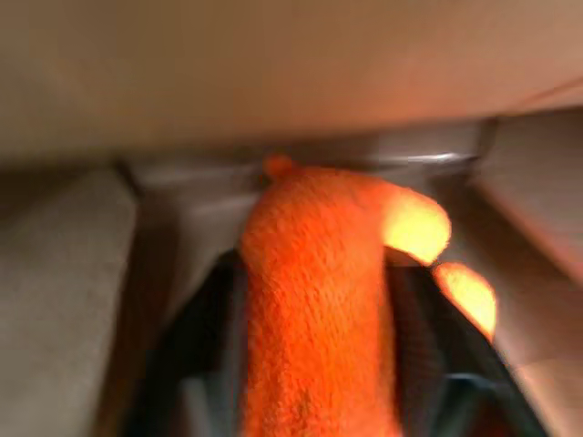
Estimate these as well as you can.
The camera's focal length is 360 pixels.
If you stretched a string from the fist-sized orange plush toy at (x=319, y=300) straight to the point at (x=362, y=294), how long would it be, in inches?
0.4 in
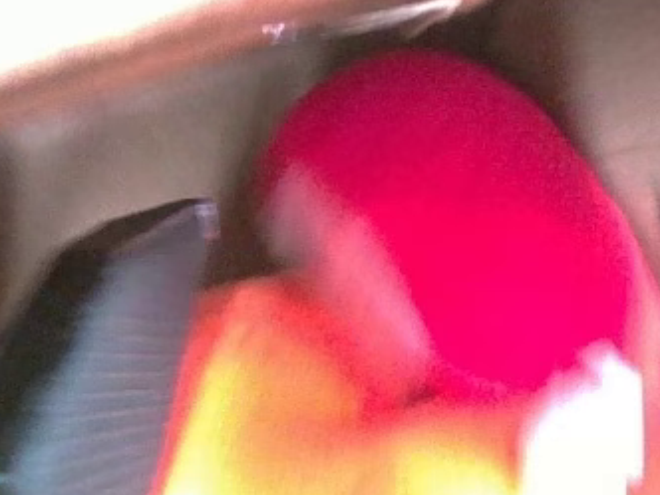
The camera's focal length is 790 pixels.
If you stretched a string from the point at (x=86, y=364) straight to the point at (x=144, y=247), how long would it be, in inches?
0.7 in
